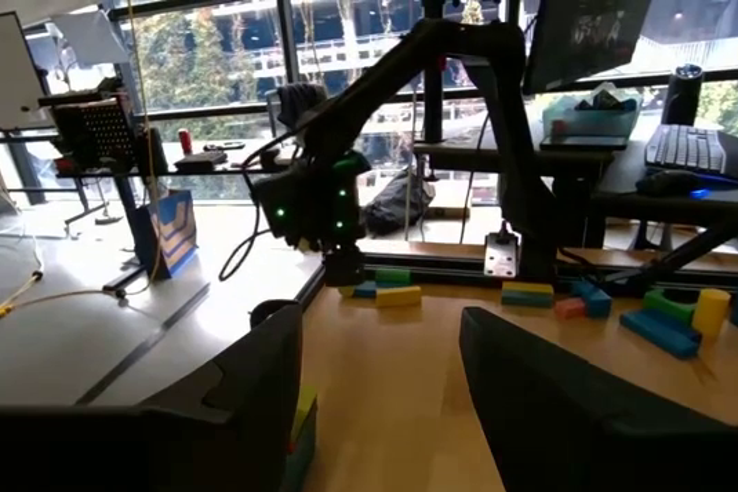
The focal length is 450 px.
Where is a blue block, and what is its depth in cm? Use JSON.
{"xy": [651, 328], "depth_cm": 58.7}
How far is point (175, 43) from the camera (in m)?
3.551
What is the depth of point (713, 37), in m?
2.678
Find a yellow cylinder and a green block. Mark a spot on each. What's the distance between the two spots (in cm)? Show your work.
Yellow cylinder: at (713, 303), depth ≈ 56.7 cm
Green block: at (679, 310), depth ≈ 59.8 cm
Offset across the image ≈ 2.4 cm
Depth offset = 59.8 − 56.7 = 3.1 cm
Distance = √(offset across the image² + depth offset²) = √(2.4² + 3.1²) = 3.9 cm
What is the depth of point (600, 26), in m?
1.046
